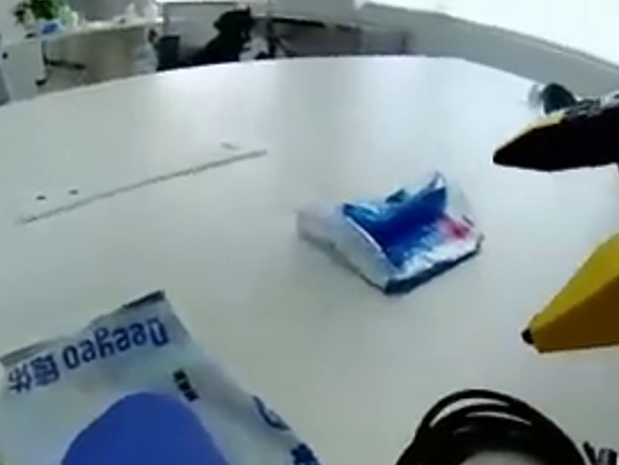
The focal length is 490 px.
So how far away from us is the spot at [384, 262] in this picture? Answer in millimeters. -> 331 mm
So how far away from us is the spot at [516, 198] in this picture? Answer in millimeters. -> 525 mm
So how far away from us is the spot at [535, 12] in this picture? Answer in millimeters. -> 2072 mm
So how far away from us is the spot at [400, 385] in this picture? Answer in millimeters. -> 253 mm
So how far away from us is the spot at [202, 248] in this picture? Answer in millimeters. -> 360 mm
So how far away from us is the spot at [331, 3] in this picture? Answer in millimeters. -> 2836 mm
